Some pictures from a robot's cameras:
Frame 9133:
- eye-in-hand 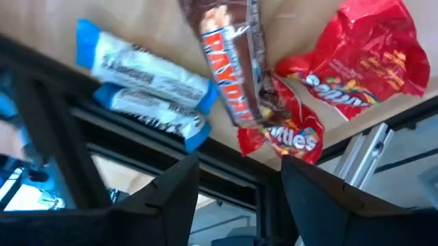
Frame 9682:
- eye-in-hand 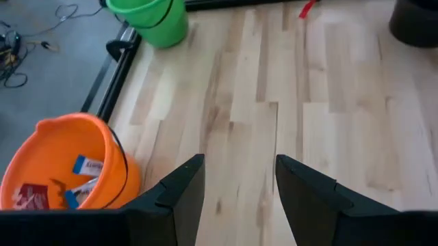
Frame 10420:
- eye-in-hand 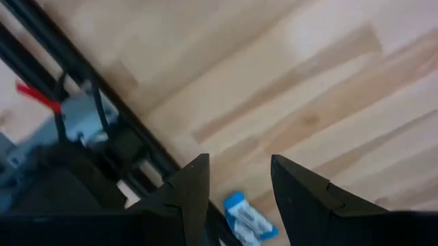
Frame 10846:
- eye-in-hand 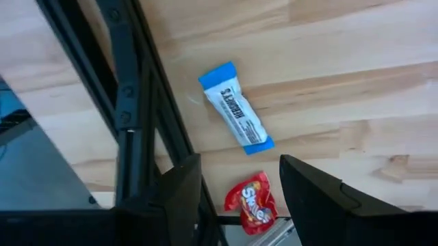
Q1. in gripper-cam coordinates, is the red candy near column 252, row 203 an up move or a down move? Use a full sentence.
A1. To line up on the red candy near column 252, row 203, the camera view shows the gripper should go down.

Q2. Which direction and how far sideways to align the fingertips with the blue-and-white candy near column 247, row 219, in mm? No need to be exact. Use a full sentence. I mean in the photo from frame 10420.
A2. Relative to the jaws, the side-to-side position of the blue-and-white candy near column 247, row 219 is 27 mm to the right.

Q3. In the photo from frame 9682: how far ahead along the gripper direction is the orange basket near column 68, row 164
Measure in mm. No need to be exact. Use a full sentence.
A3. Along the gripper's pointing direction, the orange basket near column 68, row 164 lies ahead of the fingertips by 233 mm.

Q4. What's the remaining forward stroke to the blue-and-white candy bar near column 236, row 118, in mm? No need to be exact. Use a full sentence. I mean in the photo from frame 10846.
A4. The fingertips would draw level with the blue-and-white candy bar near column 236, row 118 after a forward move of 96 mm.

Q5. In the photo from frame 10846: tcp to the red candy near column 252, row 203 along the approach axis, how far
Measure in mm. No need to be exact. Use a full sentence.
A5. The fingertips would draw level with the red candy near column 252, row 203 after a forward move of 115 mm.

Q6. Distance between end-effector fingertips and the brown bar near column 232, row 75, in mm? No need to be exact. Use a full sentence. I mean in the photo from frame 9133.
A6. The distance separating the brown bar near column 232, row 75 from the fingertips is 47 mm.

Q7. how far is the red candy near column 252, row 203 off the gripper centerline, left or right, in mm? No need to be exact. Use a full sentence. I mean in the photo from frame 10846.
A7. The left/right displacement of the red candy near column 252, row 203 relative to the tool tip is 26 mm to the right.

